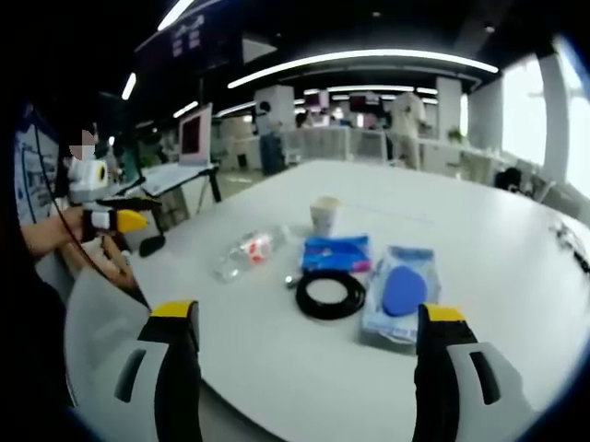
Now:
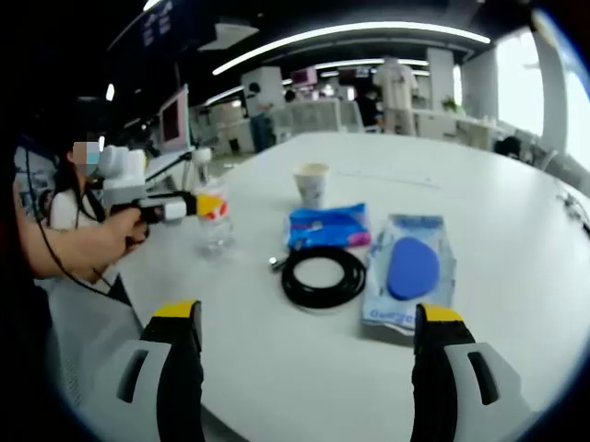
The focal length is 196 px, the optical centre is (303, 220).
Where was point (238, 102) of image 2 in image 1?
[249, 117]
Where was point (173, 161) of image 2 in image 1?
[192, 176]
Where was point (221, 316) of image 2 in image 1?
[242, 322]
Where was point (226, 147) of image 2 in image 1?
[234, 162]
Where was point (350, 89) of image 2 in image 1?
[360, 116]
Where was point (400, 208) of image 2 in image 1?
[398, 241]
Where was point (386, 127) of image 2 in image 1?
[392, 156]
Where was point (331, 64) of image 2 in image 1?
[342, 88]
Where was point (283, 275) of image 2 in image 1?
[297, 292]
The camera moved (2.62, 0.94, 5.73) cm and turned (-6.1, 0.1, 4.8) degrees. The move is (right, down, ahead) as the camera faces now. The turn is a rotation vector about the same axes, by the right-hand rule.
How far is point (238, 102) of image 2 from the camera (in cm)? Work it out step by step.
In image 1: (249, 117)
Lens distortion: too large to triangulate
Depth by eye ≈ 477.1 cm
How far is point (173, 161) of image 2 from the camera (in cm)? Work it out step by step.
In image 1: (192, 176)
Lens distortion: too large to triangulate
Depth by eye ≈ 52.5 cm
